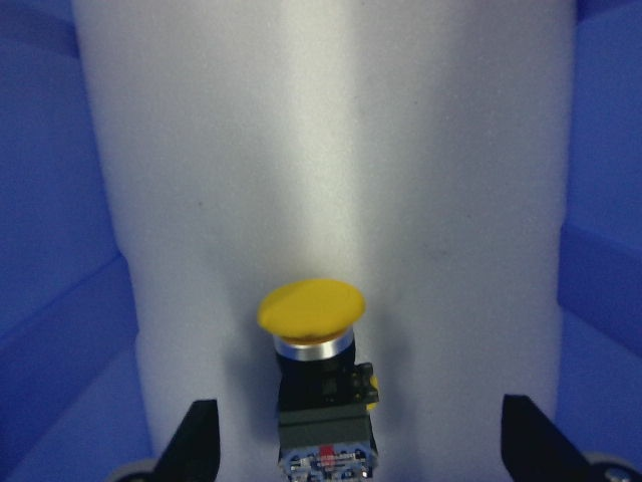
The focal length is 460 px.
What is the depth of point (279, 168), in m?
0.175
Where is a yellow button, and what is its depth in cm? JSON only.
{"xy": [310, 306], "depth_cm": 16.6}
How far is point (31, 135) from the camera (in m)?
0.134
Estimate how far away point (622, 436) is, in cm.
15.9
